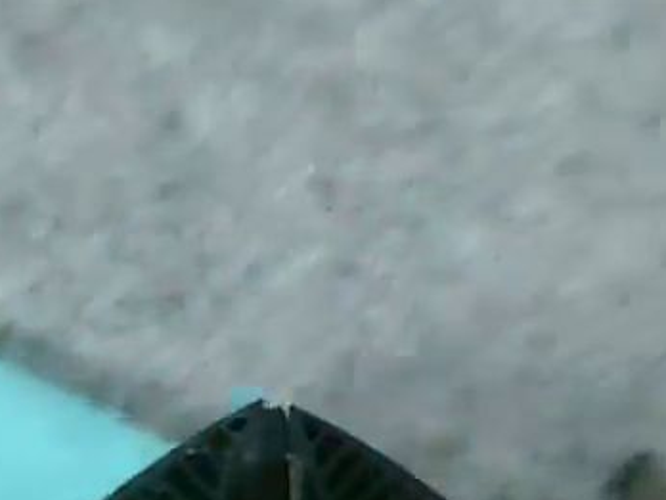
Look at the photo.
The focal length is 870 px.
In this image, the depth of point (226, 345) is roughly 134 millimeters.
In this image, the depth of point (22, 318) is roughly 129 millimeters.
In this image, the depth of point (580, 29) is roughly 134 millimeters.
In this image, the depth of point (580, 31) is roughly 134 millimeters.
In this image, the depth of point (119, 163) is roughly 127 millimeters.
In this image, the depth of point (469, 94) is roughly 133 millimeters.
